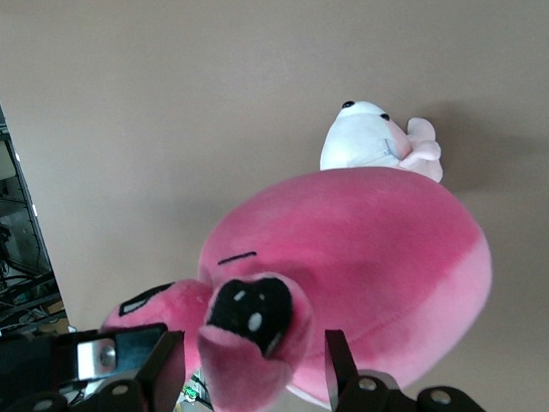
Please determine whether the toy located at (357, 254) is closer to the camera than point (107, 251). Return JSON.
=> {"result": true}
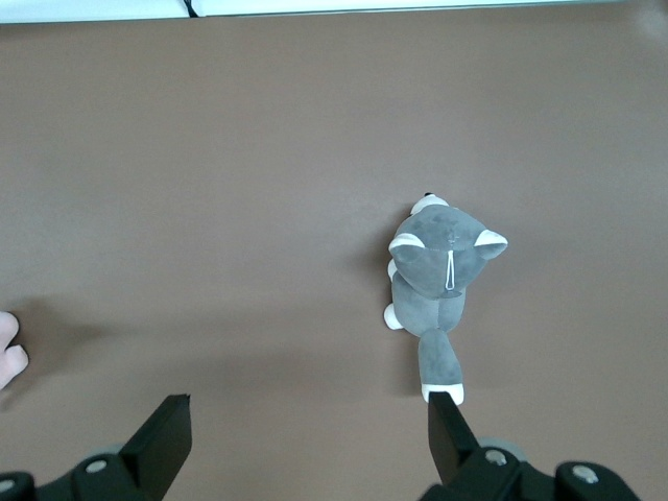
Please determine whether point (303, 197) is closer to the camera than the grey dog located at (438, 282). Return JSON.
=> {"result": false}
